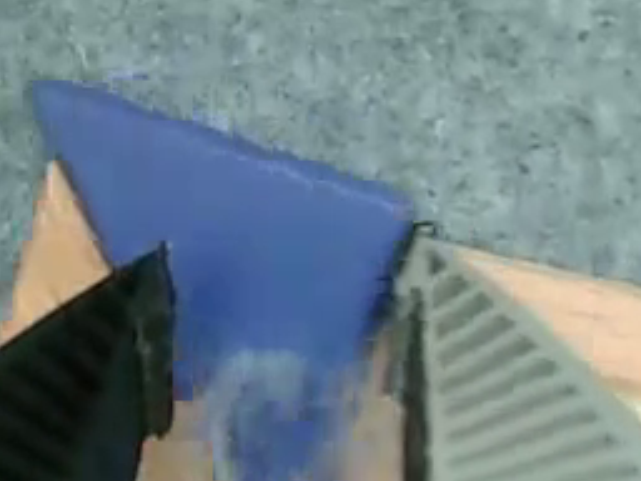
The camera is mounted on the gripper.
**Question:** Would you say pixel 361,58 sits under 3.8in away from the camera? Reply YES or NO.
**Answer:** NO

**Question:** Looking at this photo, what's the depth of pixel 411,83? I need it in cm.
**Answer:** 13.4cm

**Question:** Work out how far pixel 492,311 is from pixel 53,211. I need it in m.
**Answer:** 0.054m

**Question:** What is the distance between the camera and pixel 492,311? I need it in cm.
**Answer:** 11.7cm

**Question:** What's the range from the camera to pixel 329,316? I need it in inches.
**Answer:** 5.1in

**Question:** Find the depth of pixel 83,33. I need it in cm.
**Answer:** 13.3cm

